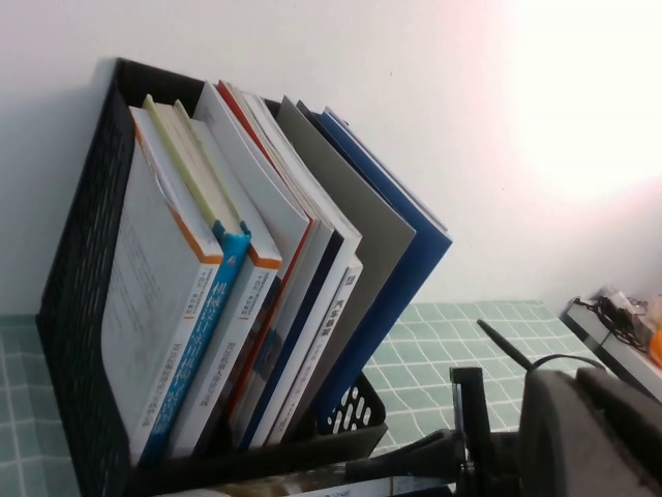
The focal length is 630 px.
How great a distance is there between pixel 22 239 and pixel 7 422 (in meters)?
0.16

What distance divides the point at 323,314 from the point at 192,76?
0.26 metres

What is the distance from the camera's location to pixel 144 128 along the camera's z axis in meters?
0.46

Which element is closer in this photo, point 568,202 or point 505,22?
point 505,22

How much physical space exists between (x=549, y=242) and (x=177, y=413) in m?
0.77

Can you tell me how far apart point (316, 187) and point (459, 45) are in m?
0.34

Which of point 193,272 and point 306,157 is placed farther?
point 306,157

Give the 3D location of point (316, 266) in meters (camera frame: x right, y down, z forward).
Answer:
(-0.011, 0.008, 0.407)

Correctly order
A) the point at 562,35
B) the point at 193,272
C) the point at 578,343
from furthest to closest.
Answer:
the point at 578,343 > the point at 562,35 > the point at 193,272

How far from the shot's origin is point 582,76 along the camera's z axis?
0.82 metres

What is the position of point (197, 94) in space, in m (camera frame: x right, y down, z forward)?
(-0.117, -0.138, 0.546)

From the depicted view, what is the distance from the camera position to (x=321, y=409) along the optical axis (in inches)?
21.11

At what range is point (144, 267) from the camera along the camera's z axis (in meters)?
0.43

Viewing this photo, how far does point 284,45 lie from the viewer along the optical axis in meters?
0.58

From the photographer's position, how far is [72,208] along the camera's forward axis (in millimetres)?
566

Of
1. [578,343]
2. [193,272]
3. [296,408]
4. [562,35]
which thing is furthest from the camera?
[578,343]

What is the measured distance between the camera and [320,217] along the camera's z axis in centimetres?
40.4

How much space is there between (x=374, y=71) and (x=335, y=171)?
18.9 cm

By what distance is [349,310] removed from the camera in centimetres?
48.4

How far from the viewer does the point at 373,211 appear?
47.2 cm

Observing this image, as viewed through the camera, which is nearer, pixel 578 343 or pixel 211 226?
pixel 211 226

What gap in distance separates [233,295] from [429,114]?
411 mm

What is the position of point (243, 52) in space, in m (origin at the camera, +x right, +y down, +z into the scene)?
(-0.079, -0.179, 0.560)
